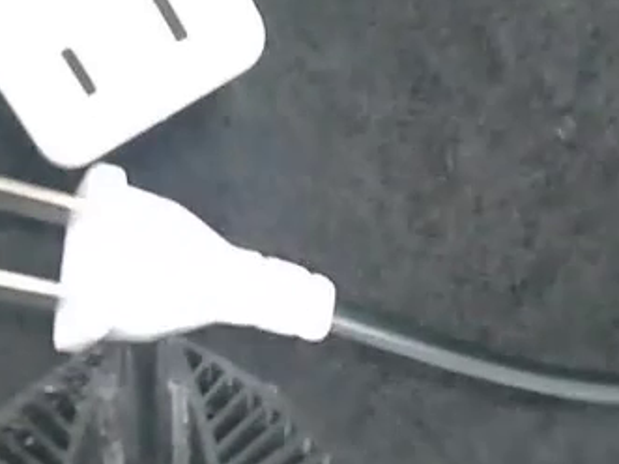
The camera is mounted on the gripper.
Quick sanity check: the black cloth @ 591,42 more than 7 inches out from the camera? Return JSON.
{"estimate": false}
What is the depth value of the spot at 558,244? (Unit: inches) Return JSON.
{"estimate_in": 5.3}
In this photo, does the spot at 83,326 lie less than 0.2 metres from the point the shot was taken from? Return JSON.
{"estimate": true}
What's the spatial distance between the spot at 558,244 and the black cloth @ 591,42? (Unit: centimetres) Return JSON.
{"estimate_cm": 3.0}
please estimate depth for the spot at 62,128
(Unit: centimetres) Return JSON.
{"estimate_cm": 10.4}
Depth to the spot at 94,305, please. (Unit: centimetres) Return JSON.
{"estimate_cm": 11.3}
